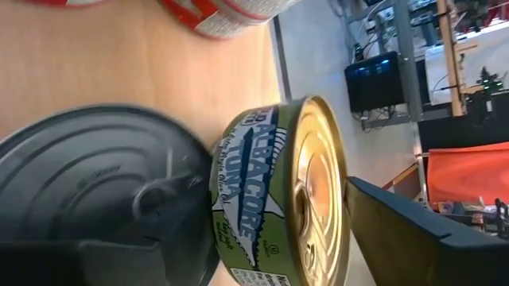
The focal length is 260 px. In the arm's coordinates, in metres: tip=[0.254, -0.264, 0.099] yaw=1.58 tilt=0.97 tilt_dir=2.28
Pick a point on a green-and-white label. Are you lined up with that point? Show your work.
Green-and-white label: at (280, 202)
Going straight down, the gripper lands at: (202, 188)
Gap right in the image ≈ -0.026 m, after correcting for the viewing angle (in raw pixels, the point is right of the landing spot)
Gap up in the image ≈ -0.006 m
Image right, in the arm's axes = (cos(yaw), sin(yaw)) = (cos(1.58), sin(1.58)) = (-0.009, 1.000)
Image up, in the arm's axes = (-sin(yaw), cos(yaw)) = (-1.000, -0.009)
Move = gap right × image right + gap up × image up = -0.026 × (-0.009, 1.000) + (-0.006) × (-1.000, -0.009) = (0.006, -0.026) m
Goal = tip + move = (0.254, -0.264) + (0.006, -0.026) = (0.260, -0.290) m
Length of the move = √(0.006² + (-0.026)²) = 0.027 m
Lined up (within 0.02 m)? 0.027 ≥ 0.02, so no
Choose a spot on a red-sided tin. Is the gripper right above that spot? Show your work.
Red-sided tin: at (219, 16)
Going straight down, the gripper lands at: (202, 188)
Gap right in the image ≈ -0.012 m, after correcting for the viewing angle (in raw pixels, the point is right of the landing spot)
Gap up in the image ≈ 0.093 m
Image right, in the arm's axes = (cos(yaw), sin(yaw)) = (cos(1.58), sin(1.58)) = (-0.009, 1.000)
Image up, in the arm's axes = (-sin(yaw), cos(yaw)) = (-1.000, -0.009)
Move = gap right × image right + gap up × image up = -0.012 × (-0.009, 1.000) + 0.093 × (-1.000, -0.009) = (-0.093, -0.013) m
Goal = tip + move = (0.254, -0.264) + (-0.093, -0.013) = (0.161, -0.277) m
Length of the move = √((-0.093)² + (-0.013)²) = 0.094 m
Lined up (within 0.02 m)? 0.094 ≥ 0.02, so no
